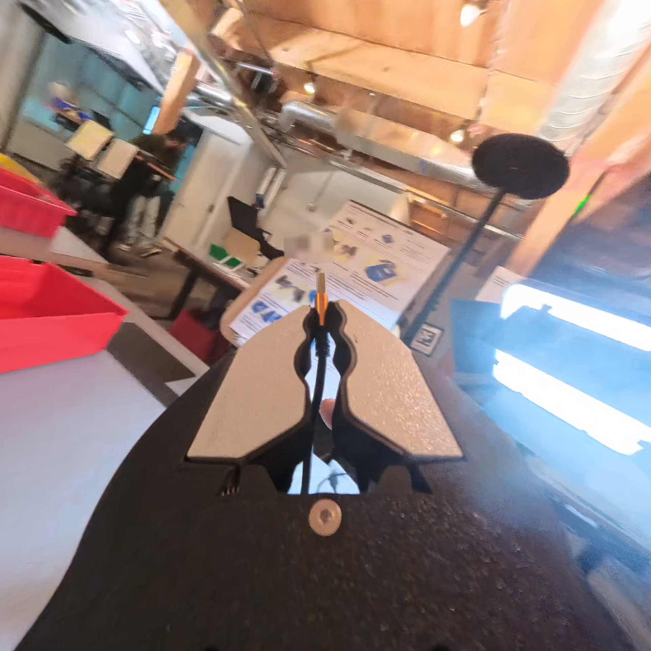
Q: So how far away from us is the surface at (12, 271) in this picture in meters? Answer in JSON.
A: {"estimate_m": 0.512}
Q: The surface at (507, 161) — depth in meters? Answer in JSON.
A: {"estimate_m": 1.166}
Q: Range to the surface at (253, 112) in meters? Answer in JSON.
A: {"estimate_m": 4.215}
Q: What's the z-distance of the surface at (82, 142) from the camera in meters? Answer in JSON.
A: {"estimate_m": 2.370}
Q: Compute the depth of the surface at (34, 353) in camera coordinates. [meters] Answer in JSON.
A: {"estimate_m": 0.425}
